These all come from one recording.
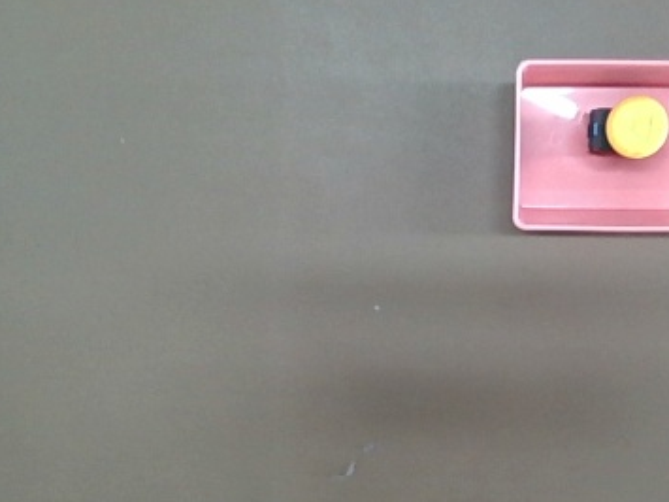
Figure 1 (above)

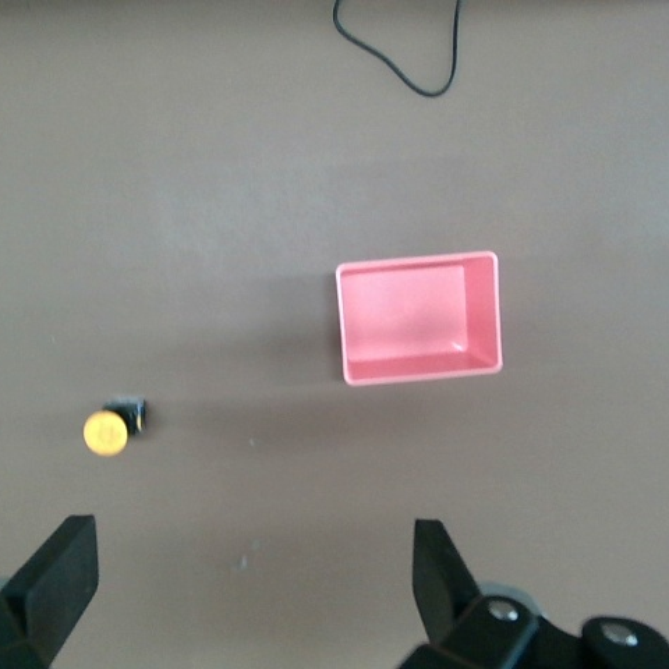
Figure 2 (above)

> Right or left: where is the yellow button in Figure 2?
Left
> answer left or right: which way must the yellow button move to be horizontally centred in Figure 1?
Left
